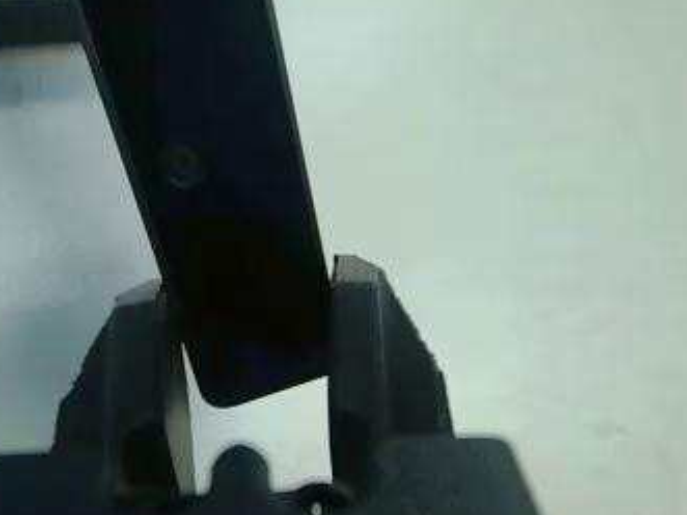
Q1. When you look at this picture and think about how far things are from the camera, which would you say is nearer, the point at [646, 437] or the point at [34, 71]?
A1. The point at [34, 71]

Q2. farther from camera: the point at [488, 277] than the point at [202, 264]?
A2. Yes

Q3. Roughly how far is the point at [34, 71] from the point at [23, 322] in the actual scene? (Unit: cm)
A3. Roughly 6.4 cm

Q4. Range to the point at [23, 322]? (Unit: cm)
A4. Roughly 14.1 cm

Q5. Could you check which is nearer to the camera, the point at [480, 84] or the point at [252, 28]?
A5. The point at [252, 28]

